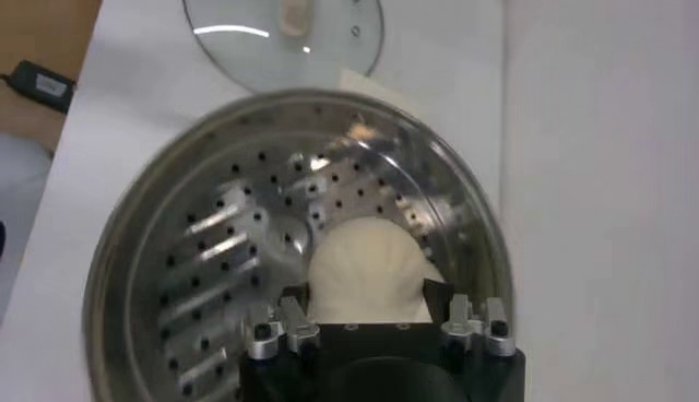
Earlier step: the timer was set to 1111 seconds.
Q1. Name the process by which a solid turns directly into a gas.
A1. Sublimation

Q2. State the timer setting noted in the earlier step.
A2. The timer was set to 1111 seconds.

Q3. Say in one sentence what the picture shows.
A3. The picture shows a gripper at a pale, bun-like item in a perforated metal steamer on a white surface.

Q4. I'd like the distance from the camera to the perforated tray @ x=209, y=273. Round it. Write numbers in words.
A4. Twenty-eight centimetres.

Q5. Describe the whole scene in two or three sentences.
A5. A black gripper reaches over a round, shiny metal steamer with a perforated base, where a pale, bun-like item sits between its fingers. A clear lid lies on the white surface behind the steamer. A small black object with a cable is near the upper left corner.

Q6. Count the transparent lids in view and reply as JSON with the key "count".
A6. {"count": 1}

Q7. The perforated tray @ x=209, y=273 from the spot at x=307, y=113, distance? Round it. Write numbers in words.
A7. Fifteen centimetres.

